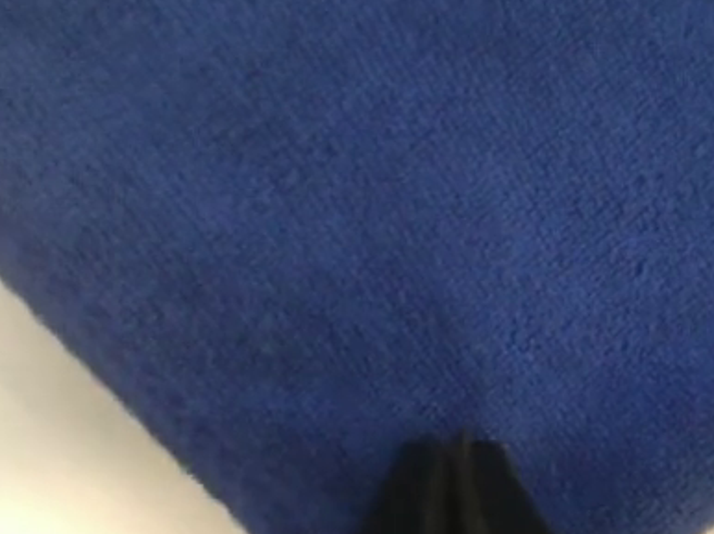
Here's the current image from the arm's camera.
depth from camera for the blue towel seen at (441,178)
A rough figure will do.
12 centimeters
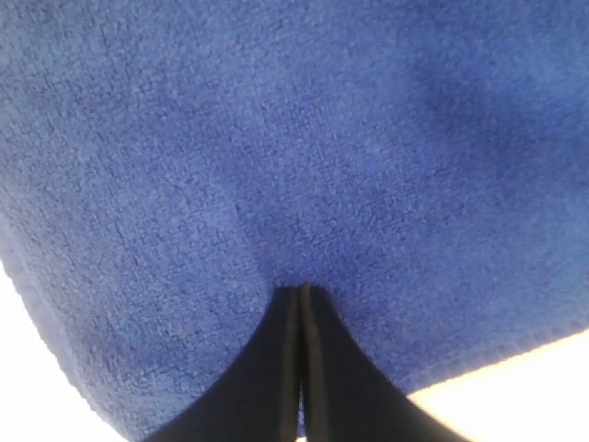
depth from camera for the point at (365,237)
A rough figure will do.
11 centimeters
